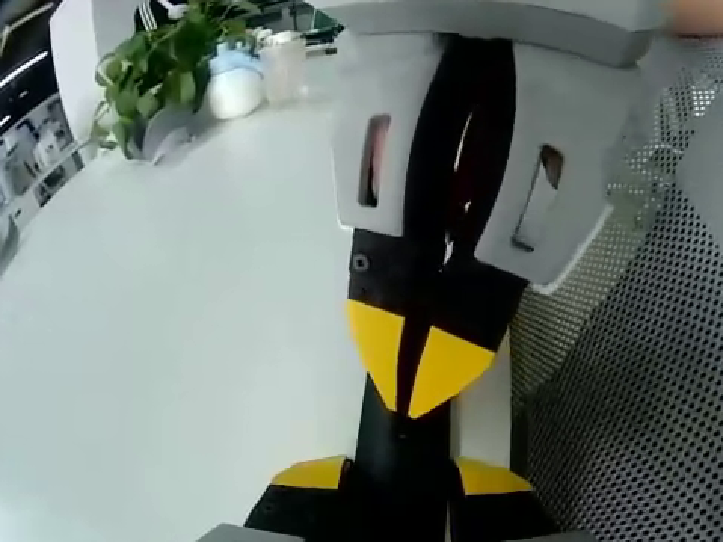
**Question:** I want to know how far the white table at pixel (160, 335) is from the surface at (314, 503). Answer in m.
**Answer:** 0.175m

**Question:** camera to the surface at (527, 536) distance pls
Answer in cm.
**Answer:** 5.0cm

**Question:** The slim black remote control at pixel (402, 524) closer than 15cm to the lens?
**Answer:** Yes

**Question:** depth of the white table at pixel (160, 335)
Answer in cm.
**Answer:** 19.0cm

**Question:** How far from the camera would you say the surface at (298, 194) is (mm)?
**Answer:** 289mm

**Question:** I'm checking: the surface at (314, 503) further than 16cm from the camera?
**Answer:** No

